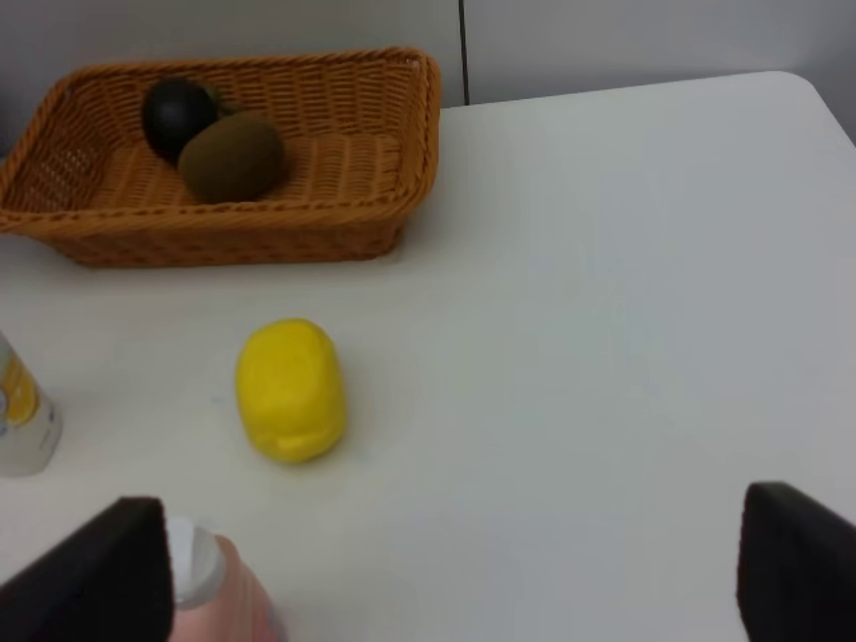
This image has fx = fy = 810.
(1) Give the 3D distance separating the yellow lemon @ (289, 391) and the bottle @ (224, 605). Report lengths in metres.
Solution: ~0.127 meters
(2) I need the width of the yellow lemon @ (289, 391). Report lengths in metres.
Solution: ~0.054 meters
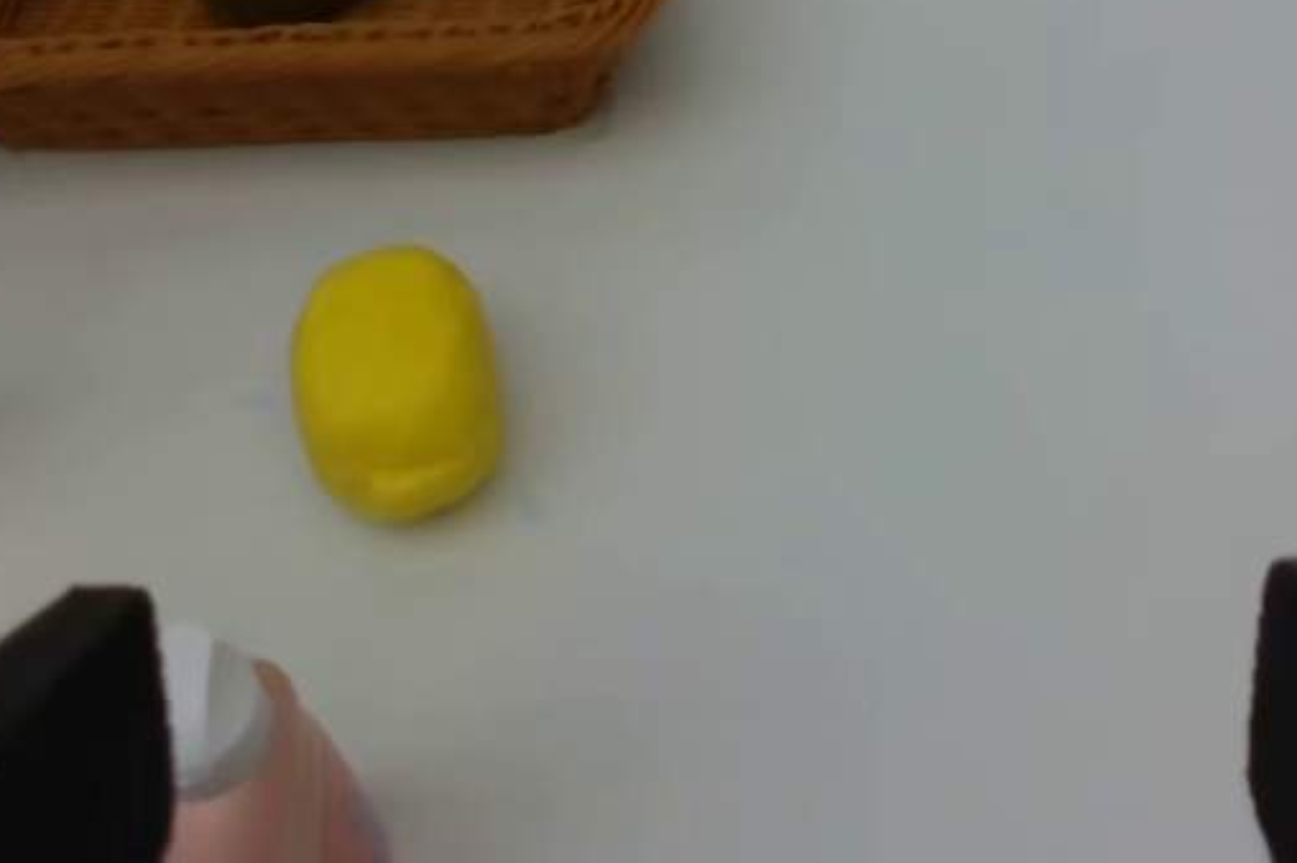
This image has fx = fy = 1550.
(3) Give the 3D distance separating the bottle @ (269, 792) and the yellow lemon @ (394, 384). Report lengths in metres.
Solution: ~0.127 meters
